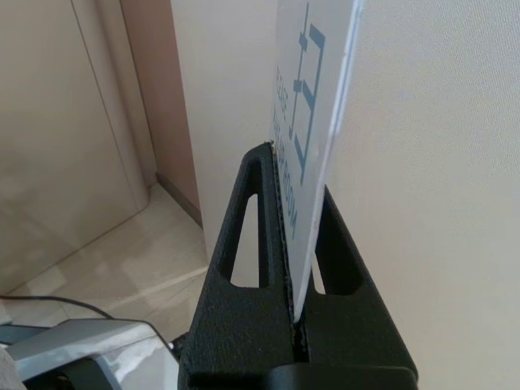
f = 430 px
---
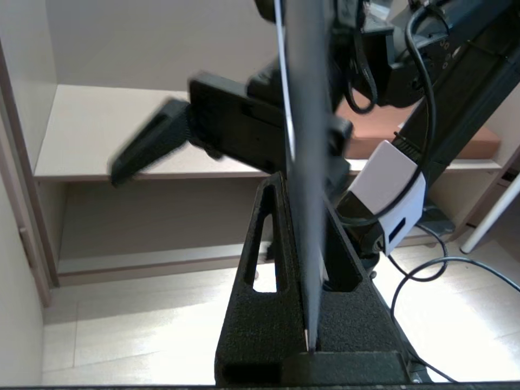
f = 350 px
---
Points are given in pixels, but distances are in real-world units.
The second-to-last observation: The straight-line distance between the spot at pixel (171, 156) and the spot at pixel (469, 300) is 29.5 inches.
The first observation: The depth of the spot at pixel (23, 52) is 27.7 inches.
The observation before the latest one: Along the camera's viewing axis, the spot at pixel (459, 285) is 16.6 inches out.
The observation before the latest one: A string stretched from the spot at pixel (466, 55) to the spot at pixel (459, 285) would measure 9.1 inches.
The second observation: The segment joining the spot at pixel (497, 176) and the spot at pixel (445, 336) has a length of 24.1 inches.
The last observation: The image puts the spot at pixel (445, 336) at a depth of 45.0 inches.
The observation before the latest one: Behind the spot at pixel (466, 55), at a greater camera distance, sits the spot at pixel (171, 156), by 29.1 inches.
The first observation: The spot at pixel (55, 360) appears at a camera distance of 25.7 inches.
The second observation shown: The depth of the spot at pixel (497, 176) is 50.7 inches.
